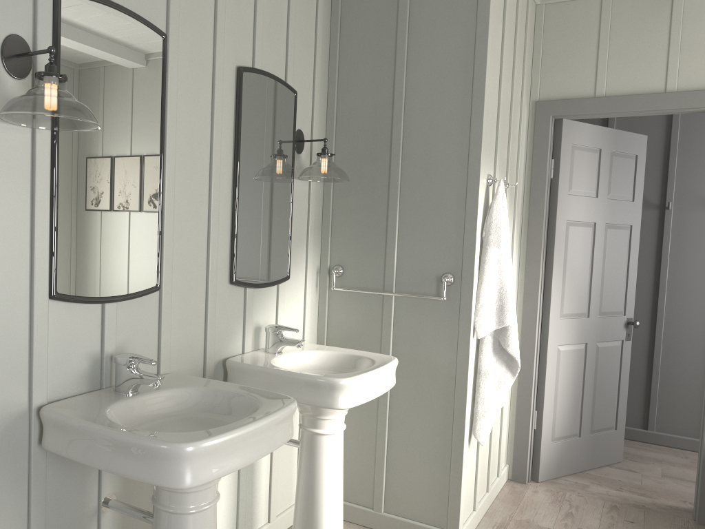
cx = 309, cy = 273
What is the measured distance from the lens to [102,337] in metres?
1.84

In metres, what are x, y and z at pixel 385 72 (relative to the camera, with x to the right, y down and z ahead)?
(0.35, -0.93, 2.81)

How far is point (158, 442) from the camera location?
141 cm

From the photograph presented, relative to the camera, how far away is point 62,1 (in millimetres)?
1623

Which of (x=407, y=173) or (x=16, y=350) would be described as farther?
(x=407, y=173)

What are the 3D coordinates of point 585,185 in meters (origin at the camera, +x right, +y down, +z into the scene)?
(1.61, -0.52, 3.56)

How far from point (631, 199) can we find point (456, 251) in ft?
5.96

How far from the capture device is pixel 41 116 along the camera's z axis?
156 centimetres

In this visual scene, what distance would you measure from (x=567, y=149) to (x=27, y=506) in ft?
10.4

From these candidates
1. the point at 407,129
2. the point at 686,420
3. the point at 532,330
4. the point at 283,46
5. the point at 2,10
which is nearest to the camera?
the point at 2,10

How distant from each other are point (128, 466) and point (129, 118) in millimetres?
1019

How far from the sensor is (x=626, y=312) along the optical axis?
3.86m

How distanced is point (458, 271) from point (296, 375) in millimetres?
945

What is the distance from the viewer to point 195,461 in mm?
1421

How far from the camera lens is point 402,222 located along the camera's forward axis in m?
2.79

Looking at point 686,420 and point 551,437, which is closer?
point 551,437

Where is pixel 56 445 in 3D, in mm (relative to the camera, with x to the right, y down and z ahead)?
(-666, 449, 1594)

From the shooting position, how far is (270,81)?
8.16ft

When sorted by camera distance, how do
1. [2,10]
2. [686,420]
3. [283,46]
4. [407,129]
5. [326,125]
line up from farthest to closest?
[686,420]
[326,125]
[407,129]
[283,46]
[2,10]

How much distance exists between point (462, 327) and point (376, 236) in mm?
577

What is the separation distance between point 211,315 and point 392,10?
1633mm

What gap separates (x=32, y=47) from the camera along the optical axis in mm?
1576

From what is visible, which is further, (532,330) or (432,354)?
(532,330)
